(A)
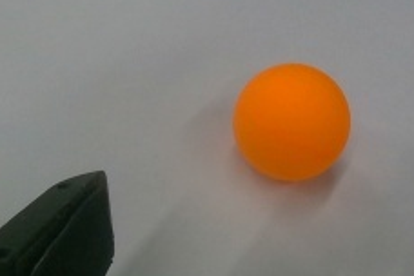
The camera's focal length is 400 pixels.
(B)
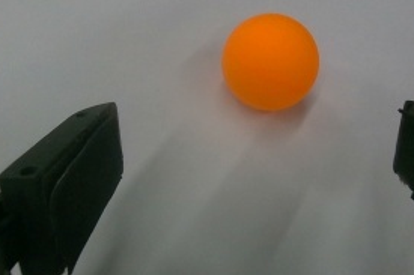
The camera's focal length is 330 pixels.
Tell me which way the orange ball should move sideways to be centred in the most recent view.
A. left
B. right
A
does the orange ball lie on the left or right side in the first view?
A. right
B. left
A
